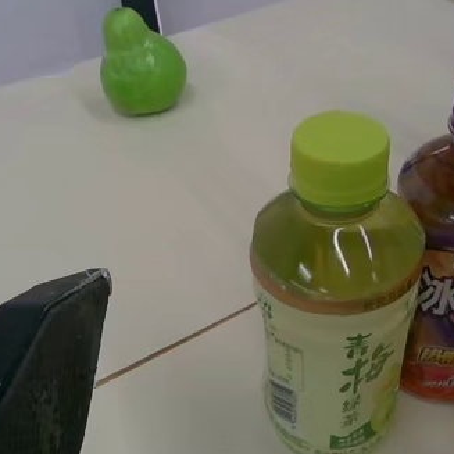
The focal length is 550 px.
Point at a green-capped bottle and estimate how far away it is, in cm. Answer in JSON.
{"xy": [336, 289], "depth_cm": 17.1}
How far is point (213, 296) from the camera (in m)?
0.324
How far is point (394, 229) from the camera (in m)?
0.176
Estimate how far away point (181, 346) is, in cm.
29.8
